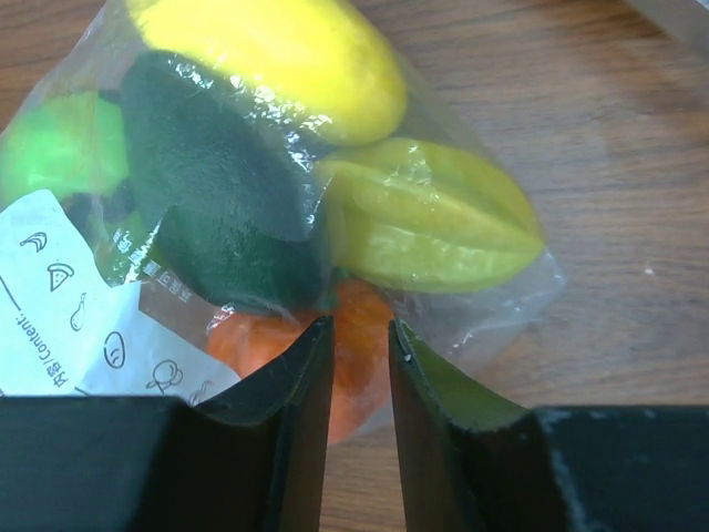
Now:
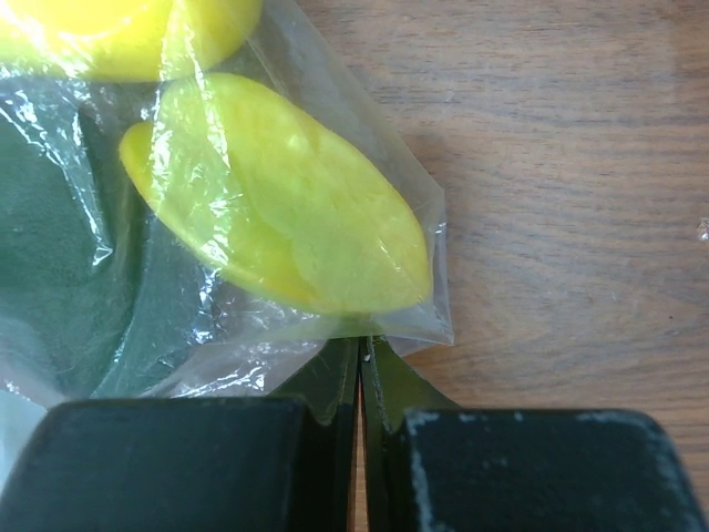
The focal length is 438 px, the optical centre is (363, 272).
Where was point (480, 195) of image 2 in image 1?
hidden
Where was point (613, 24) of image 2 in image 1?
[558, 124]
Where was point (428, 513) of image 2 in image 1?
on the gripper
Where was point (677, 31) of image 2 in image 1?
[604, 127]
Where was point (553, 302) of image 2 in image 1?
[536, 324]
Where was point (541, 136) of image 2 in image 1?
hidden
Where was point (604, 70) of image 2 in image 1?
[556, 154]
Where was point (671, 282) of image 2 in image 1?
[628, 306]
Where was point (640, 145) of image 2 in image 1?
[589, 205]
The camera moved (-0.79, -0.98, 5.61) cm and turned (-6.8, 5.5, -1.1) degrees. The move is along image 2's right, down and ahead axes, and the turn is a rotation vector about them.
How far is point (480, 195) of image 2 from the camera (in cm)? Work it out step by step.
Same point in image 1: hidden, so can't triangulate
Depth by eye ≈ 15.2 cm
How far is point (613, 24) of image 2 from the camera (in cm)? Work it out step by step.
Same point in image 1: (558, 124)
Lens distortion: small
Corrected for the turn = (558, 124) rotated by (6.8, -5.5, 1.1) degrees = (521, 74)
Disparity in x = 521 - 613 = -92 px
Pixels from centre = 521 - 363 = 158 px
Depth = (focal length * move right - pixels from centre * move ahead) / disparity = (438 * (-0.79) - 158 * 5.61) / (-92) = (-346.02 - 886.38) / (-92) = -1232.4 / (-92) = 13.4 cm
